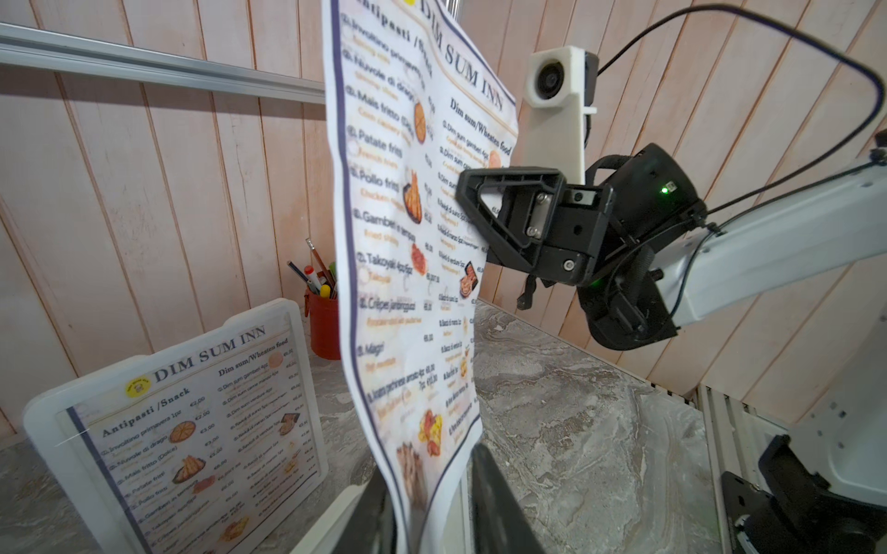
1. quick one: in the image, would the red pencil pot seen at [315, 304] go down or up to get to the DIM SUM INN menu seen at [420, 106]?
Up
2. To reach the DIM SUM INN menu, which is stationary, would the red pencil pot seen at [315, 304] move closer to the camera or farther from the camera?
Closer
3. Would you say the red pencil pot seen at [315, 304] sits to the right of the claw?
Nope
